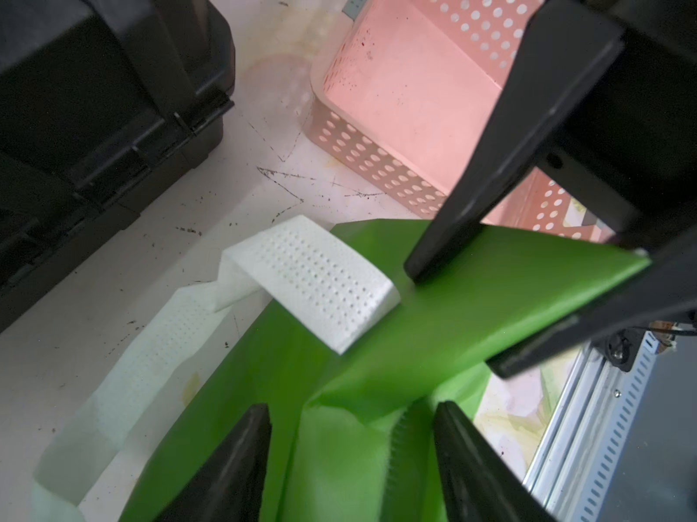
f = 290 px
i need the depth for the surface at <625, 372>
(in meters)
0.395 meters
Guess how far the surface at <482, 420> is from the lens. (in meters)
0.336 meters
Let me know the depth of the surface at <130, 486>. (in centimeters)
23.4 centimeters
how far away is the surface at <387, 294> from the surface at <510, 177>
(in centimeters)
4.8 centimeters
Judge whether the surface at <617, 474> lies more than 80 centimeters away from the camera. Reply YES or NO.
NO
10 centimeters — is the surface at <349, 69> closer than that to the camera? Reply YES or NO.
NO
